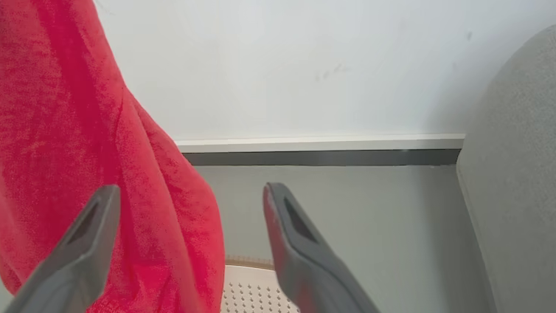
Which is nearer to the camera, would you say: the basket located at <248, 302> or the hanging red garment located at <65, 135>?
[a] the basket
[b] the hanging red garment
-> b
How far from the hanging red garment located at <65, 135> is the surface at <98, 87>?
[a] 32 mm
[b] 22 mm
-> b
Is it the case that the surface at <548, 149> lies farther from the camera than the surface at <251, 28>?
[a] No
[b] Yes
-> a
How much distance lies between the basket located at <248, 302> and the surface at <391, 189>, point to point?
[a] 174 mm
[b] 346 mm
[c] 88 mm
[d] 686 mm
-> b
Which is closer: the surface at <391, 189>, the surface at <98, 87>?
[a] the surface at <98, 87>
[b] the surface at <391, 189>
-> a
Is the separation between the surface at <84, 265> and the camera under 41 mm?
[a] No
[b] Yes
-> a
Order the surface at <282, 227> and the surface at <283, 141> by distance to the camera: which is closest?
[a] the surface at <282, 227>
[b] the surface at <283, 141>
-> a
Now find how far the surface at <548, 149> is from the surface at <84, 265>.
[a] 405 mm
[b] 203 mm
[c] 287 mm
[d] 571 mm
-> a
